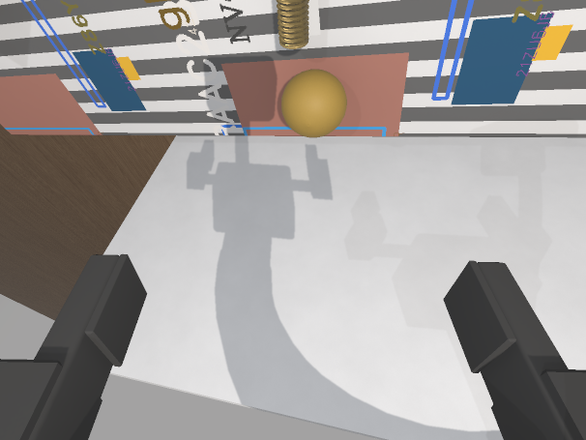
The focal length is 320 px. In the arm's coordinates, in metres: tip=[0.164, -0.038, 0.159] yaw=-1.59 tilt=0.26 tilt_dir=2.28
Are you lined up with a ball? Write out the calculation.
Ball: at (313, 102)
Where the gripper would land: (340, 62)
Offset right in the picture ~ -0.011 m
Offset up in the picture ~ -0.006 m
Picture right, in the arm's axes = (cos(yaw), sin(yaw)) = (cos(-1.59), sin(-1.59)) = (-0.019, -1.000)
Picture up, in the arm's axes = (-sin(yaw), cos(yaw)) = (1.000, -0.019)
Move = offset right * picture right + offset up * picture up = -0.011 * (-0.019, -1.000) + (-0.006) * (1.000, -0.019) = (-0.006, 0.011) m
New position = tip + move = (0.164, -0.038) + (-0.006, 0.011) = (0.158, -0.027) m
Length of the move = sqrt((-0.006)**2 + 0.011**2) = 0.013 m
Lined up (within 0.02 m)? 0.013 < 0.02, so yes
